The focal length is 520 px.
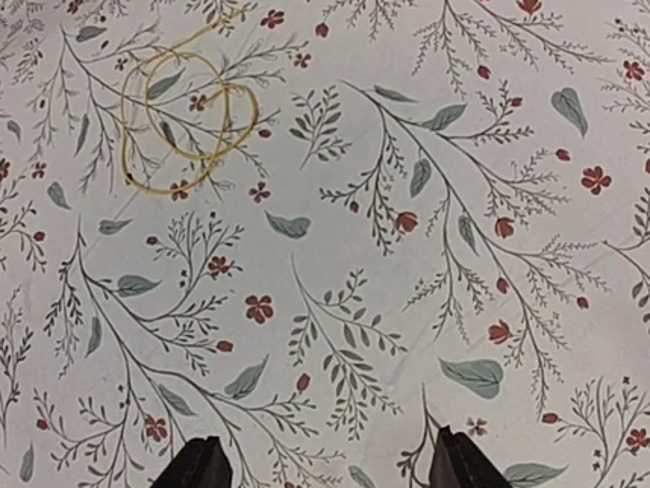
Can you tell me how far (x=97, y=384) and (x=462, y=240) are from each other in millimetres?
234

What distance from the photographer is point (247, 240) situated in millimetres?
297

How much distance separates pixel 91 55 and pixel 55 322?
0.213 m

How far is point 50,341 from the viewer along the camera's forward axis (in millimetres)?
311

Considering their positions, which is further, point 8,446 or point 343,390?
point 8,446

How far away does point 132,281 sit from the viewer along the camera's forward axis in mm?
308

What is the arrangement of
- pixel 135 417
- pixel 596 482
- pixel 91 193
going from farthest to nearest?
1. pixel 91 193
2. pixel 135 417
3. pixel 596 482

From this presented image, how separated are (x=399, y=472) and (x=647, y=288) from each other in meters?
0.161

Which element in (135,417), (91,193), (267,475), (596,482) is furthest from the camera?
(91,193)

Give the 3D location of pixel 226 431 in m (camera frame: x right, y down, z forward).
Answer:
(-0.054, 0.104, 0.271)

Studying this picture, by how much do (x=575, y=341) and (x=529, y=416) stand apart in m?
0.044

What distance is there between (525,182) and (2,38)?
482mm

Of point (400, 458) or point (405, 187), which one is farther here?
point (405, 187)

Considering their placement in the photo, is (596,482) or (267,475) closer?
(596,482)

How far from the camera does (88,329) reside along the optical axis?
0.306m

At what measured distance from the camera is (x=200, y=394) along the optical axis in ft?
0.917

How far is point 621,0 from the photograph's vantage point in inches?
10.99

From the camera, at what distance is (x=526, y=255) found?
0.849ft

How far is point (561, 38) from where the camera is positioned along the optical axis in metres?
0.283

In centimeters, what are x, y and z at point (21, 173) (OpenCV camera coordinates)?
(-23.8, -5.1, 35.5)

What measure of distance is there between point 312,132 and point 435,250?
10.2cm

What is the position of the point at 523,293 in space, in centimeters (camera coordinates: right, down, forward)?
(10.3, 2.7, 25.5)

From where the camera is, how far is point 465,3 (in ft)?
0.997
